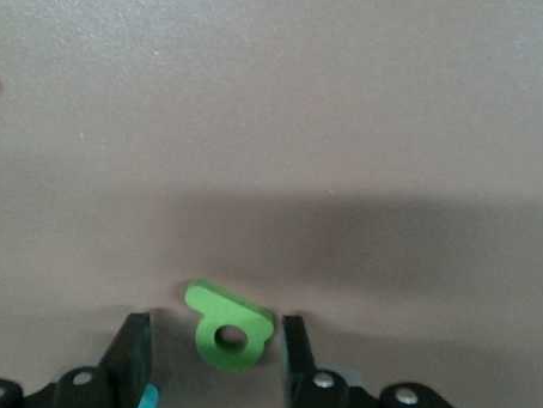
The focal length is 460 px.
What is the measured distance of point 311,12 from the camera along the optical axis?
0.146 metres

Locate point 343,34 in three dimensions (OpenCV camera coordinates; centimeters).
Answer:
(2.3, -5.5, 14.8)

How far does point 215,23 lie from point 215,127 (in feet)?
0.111

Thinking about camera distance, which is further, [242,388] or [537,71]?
[242,388]

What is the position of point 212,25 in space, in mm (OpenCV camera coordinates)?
(-19, -58, 146)

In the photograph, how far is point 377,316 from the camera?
0.550 ft

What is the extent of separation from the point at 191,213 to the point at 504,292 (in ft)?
0.367

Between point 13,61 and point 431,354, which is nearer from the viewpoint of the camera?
point 13,61

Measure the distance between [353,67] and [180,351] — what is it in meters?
0.116

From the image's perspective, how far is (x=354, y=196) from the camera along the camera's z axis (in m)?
0.159

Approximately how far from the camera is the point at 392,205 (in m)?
0.160

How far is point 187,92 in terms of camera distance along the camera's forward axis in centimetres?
15.1

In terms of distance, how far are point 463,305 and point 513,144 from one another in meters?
0.058

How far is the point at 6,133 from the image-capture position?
152mm

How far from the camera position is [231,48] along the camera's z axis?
0.148 meters

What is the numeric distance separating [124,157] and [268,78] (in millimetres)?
55

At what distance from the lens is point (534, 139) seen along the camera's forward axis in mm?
156

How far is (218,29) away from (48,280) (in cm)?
10.6

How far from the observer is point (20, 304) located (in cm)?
16.4

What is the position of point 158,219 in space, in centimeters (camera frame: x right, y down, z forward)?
(-3.9, 0.5, 15.9)
